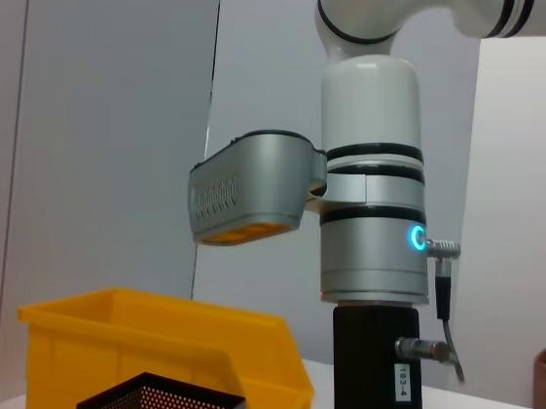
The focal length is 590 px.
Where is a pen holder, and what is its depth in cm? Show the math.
Location: (162, 408)
Opposite edges: (84, 400), (245, 400)
Span in pixels = 245 − 84 = 161 px
Physical span ≈ 9.3 cm
Depth = focal length × physical span / span in pixels = 590 × 9.3 / 161 = 34.1 cm
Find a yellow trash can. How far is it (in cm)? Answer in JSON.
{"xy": [166, 351], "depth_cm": 43.0}
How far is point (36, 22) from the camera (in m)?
0.590
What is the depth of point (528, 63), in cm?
248.7
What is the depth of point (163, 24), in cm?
80.5
